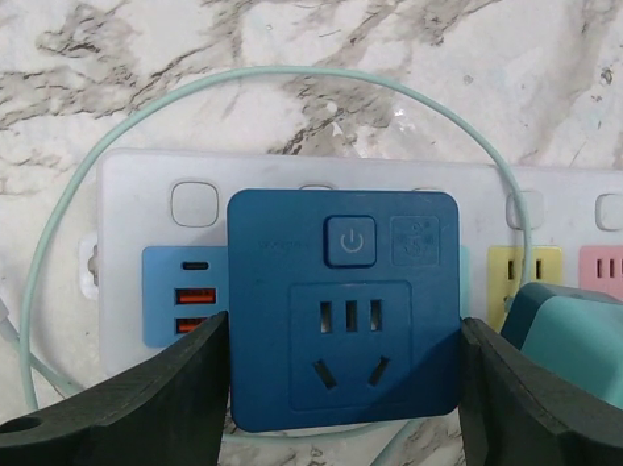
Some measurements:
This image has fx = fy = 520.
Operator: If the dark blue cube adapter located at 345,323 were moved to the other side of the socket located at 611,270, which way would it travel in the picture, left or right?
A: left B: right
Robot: B: right
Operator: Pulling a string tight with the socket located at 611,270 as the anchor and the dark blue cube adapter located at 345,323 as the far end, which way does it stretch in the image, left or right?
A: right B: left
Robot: B: left
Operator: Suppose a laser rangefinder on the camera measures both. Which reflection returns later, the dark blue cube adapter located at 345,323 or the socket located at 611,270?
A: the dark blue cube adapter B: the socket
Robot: B: the socket
